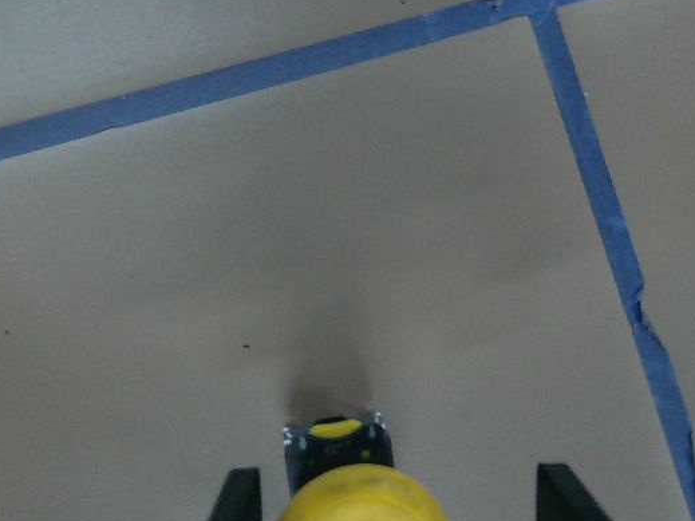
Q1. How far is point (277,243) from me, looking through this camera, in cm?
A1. 20.3 centimeters

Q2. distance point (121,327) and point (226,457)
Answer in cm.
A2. 5.3 centimeters

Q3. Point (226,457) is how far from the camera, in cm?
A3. 19.8 centimeters

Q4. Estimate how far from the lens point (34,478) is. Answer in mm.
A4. 193 millimeters

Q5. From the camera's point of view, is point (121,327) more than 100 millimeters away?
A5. Yes

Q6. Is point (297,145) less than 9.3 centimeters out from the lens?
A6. No

